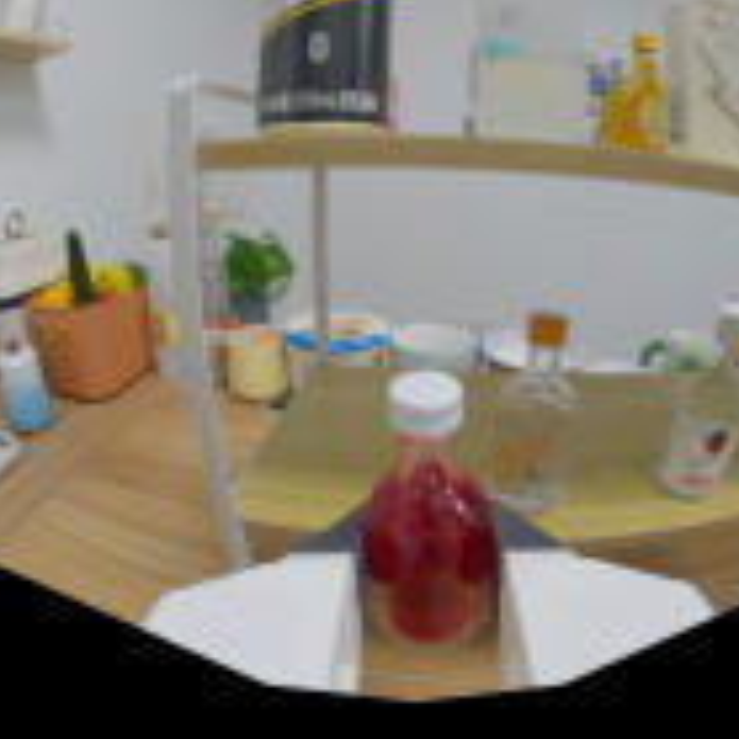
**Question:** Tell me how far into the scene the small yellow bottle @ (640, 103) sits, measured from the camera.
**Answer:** 21.9 centimetres

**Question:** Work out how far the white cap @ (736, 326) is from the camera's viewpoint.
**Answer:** 17.0 centimetres

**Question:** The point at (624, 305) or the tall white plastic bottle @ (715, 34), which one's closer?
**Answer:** the tall white plastic bottle @ (715, 34)

